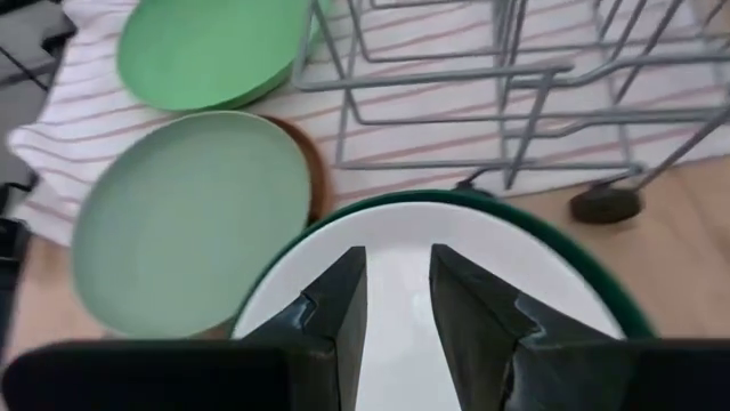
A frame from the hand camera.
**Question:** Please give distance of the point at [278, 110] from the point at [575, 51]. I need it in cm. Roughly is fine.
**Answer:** 29 cm

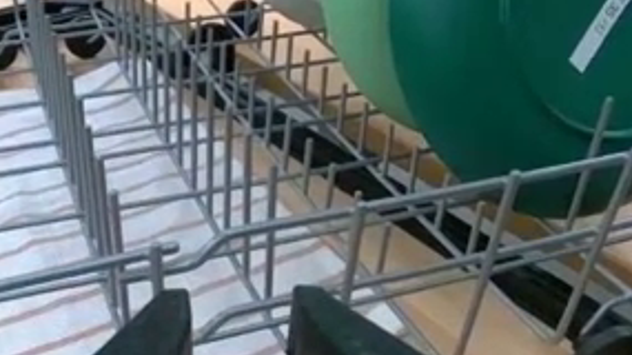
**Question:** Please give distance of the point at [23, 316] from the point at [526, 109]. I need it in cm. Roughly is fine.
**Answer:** 32 cm

